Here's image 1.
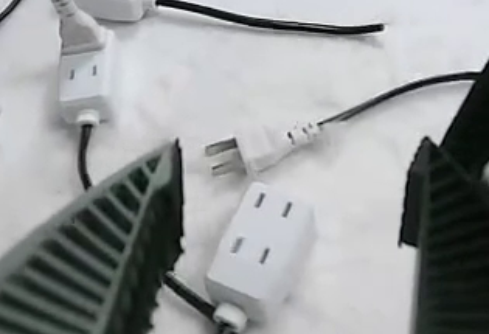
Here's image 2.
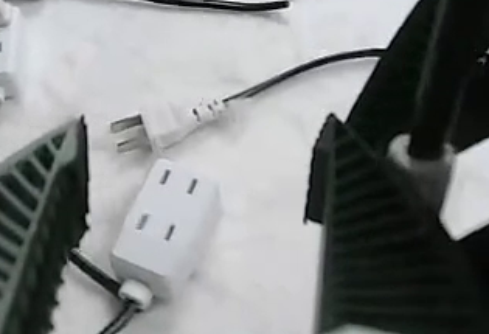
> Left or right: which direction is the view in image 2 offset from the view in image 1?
Right
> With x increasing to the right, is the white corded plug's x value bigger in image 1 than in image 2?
Yes
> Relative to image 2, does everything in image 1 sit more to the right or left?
Right
